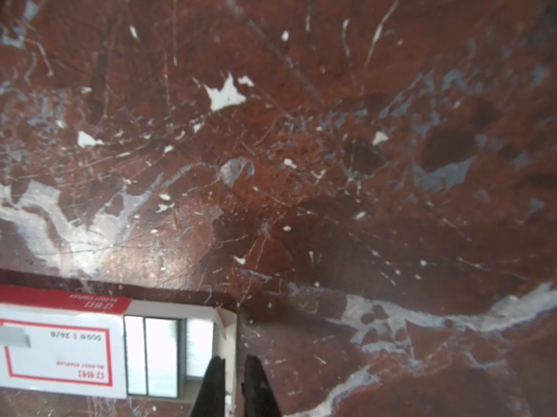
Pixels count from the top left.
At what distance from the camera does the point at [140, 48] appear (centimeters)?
8.0
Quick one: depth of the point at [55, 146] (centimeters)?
8.3
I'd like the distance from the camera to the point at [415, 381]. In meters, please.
0.125
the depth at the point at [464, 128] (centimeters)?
9.9
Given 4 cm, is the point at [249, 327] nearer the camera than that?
No
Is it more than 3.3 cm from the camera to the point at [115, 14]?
Yes
